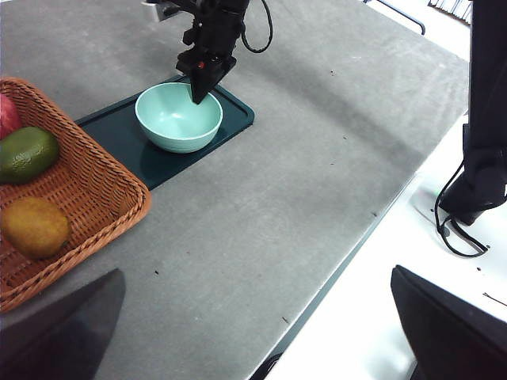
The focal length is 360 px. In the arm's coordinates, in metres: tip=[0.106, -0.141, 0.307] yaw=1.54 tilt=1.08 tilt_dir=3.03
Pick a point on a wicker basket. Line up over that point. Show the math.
Wicker basket: at (103, 198)
Going straight down, the gripper lands: below the image
Offset right in the image ≈ -0.159 m
Offset up in the image ≈ 0.226 m
Image right, in the arm's axes = (cos(yaw), sin(yaw)) = (cos(1.54), sin(1.54)) = (0.031, 1.000)
Image up, in the arm's axes = (-sin(yaw), cos(yaw)) = (-1.000, 0.031)
Move = offset right × image right + offset up × image up = -0.159 × (0.031, 1.000) + 0.226 × (-1.000, 0.031) = (-0.231, -0.152) m
Goal = tip + move = (0.106, -0.141) + (-0.231, -0.152) = (-0.125, -0.293) m
Length of the move = √((-0.231)² + (-0.152)²) = 0.277 m
Lined up before the move (within 0.02 m)? 0.277 ≥ 0.02, so no
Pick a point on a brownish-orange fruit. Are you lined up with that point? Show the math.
Brownish-orange fruit: at (33, 228)
Going straight down, the gripper lands: below the image
Offset right in the image ≈ -0.202 m
Offset up in the image ≈ 0.155 m
Image right, in the arm's axes = (cos(yaw), sin(yaw)) = (cos(1.54), sin(1.54)) = (0.031, 1.000)
Image up, in the arm's axes = (-sin(yaw), cos(yaw)) = (-1.000, 0.031)
Move = offset right × image right + offset up × image up = -0.202 × (0.031, 1.000) + 0.155 × (-1.000, 0.031) = (-0.161, -0.197) m
Goal = tip + move = (0.106, -0.141) + (-0.161, -0.197) = (-0.055, -0.338) m
Length of the move = √((-0.161)² + (-0.197)²) = 0.254 m
Lined up (within 0.02 m)? 0.254 ≥ 0.02, so no
